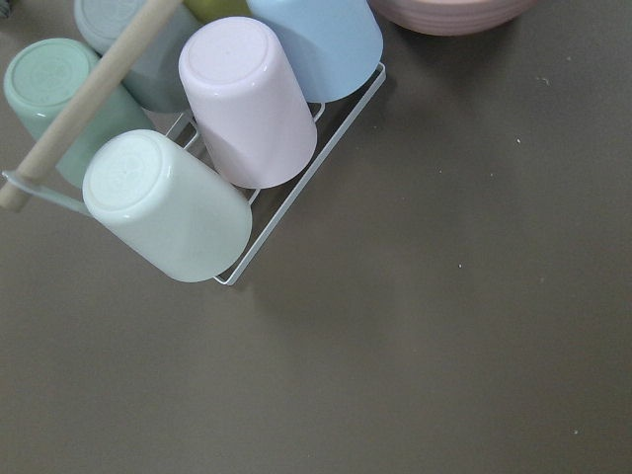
A string stretched from the surface at x=541, y=425 to the surface at x=268, y=155 would measure 27.0 cm.
The surface at x=541, y=425 lies at roughly 32.9 cm from the camera.
In this image, the depth of the surface at x=244, y=38 is roughly 25.0 cm.
Of the surface at x=268, y=155 and the surface at x=511, y=62, the more remote from the camera is the surface at x=511, y=62.
Between the surface at x=244, y=38 and the surface at x=505, y=98, the distance is 23.0 cm.
Measured in 3D, the distance from the surface at x=58, y=450 to the surface at x=511, y=62 is 50.4 cm.
In camera coordinates, the surface at x=58, y=450 has a depth of 39.3 cm.
